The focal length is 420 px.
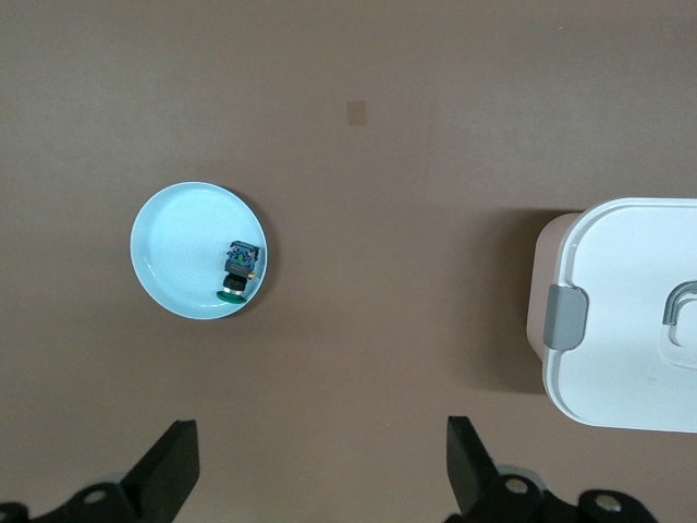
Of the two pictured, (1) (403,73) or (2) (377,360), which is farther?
(2) (377,360)

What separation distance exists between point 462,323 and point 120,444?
1.781 feet

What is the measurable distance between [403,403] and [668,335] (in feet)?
1.085

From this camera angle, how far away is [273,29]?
52.1cm

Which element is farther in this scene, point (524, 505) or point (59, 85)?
point (59, 85)

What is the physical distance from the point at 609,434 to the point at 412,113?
525mm

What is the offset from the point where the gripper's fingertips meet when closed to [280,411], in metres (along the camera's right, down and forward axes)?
(-0.094, 0.149, 0.450)

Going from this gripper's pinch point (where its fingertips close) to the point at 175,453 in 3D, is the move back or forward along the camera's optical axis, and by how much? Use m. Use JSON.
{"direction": "back", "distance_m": 0.033}

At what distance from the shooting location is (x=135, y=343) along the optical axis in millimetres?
606

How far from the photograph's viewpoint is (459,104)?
0.527 meters

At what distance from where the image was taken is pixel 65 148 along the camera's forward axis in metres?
0.560

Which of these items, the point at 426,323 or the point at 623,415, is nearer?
the point at 623,415

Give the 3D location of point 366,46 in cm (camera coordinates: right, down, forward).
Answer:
(1.8, -27.2, 52.0)

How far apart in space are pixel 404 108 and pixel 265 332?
354mm

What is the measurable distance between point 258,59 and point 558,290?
1.454 ft

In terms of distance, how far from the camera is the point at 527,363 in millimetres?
584

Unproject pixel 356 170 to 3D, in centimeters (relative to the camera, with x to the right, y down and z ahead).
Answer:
(0.6, -12.4, 54.7)

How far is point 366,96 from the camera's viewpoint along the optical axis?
20.87 inches

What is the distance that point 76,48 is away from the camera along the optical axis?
0.536m

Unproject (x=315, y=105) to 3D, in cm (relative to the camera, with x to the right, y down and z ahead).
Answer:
(-4.6, -20.5, 53.5)

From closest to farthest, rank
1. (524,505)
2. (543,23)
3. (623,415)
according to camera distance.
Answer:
(524,505) → (623,415) → (543,23)

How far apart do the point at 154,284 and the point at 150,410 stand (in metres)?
0.194

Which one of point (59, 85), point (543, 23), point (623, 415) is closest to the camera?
point (623, 415)

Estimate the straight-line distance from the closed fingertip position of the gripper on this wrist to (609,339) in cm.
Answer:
36.9

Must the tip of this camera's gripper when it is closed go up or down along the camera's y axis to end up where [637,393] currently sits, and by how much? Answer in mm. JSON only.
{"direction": "down", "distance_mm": 69}

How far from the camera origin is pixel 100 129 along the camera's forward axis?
1.814ft

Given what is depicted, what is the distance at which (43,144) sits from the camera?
0.560 meters
